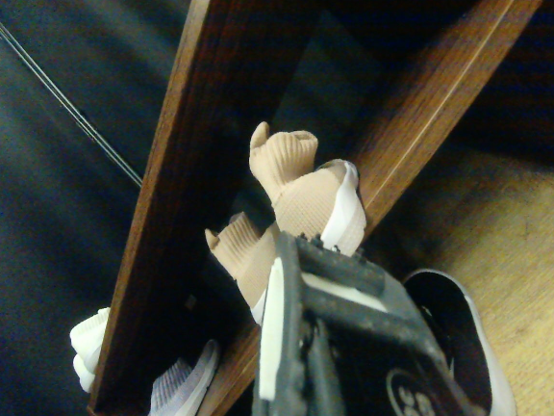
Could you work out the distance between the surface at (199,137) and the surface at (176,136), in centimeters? approximately 3 cm
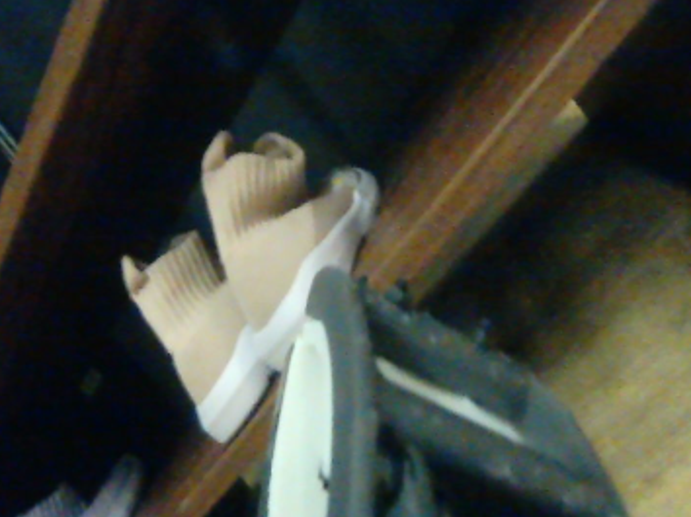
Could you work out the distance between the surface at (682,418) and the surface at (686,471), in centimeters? approximately 2 cm
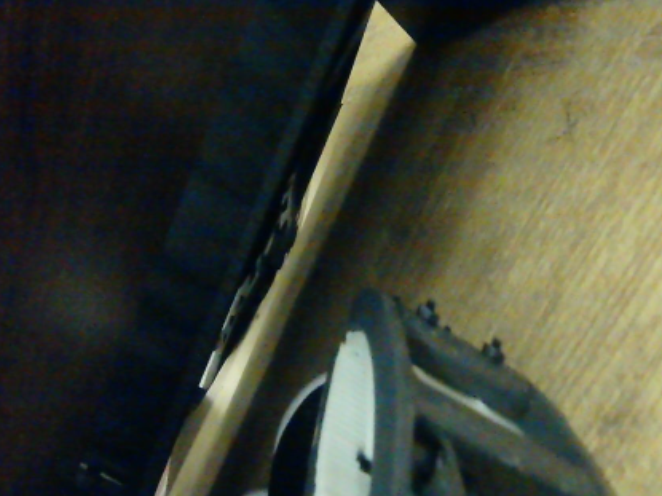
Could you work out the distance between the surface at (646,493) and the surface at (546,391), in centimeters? approximately 2 cm
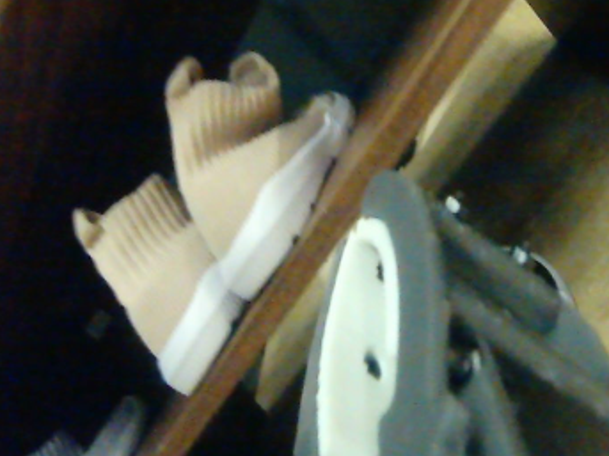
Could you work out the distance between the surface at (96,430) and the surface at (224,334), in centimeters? approximately 25 cm
